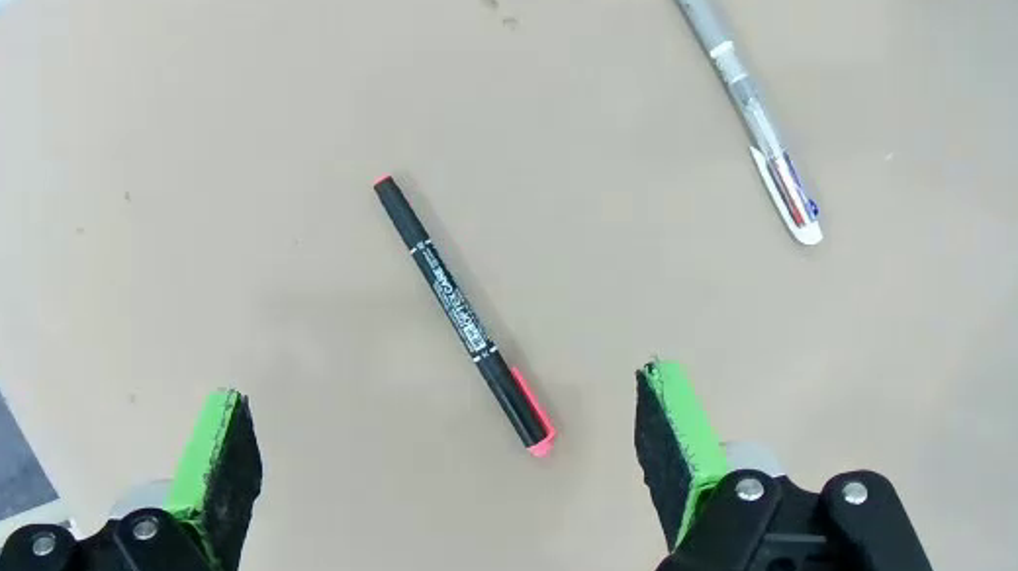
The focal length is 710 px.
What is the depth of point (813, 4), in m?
0.277
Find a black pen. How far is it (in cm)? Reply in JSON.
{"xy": [462, 315], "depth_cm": 28.2}
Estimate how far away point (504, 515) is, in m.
0.283
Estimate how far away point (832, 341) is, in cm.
26.5
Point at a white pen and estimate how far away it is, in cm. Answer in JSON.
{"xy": [739, 92], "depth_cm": 27.4}
